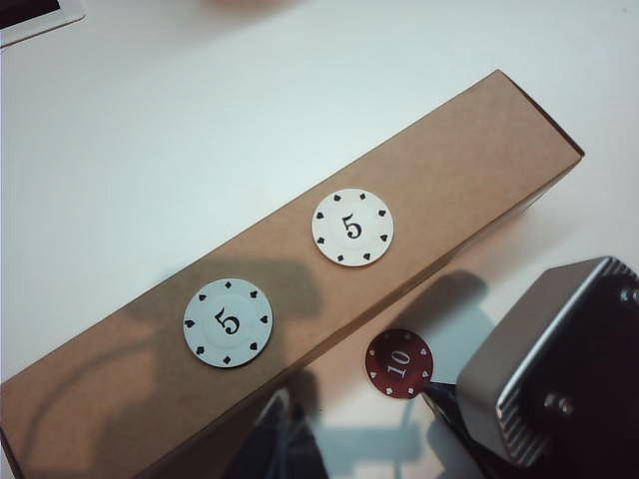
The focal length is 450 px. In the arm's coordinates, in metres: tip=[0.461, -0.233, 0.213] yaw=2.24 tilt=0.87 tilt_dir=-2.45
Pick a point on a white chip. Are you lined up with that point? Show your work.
White chip: at (230, 314)
Spot straight below the gripper: (315, 417)
Gap right in the picture ~ -0.036 m
Gap up in the picture ~ 0.041 m
Picture right, in the arm's axes = (cos(yaw), sin(yaw)) = (cos(2.24), sin(2.24)) = (-0.620, 0.784)
Picture up, in the arm's axes = (-sin(yaw), cos(yaw)) = (-0.784, -0.620)
Move = gap right * picture right + gap up * picture up = -0.036 * (-0.620, 0.784) + 0.041 * (-0.784, -0.620) = (-0.010, -0.054) m
New position = tip + move = (0.461, -0.233) + (-0.010, -0.054) = (0.451, -0.287) m
Distance to move = sqrt((-0.010)**2 + (-0.054)**2) = 0.055 m
Lined up (within 0.02 m)? 0.055 >= 0.02, so no
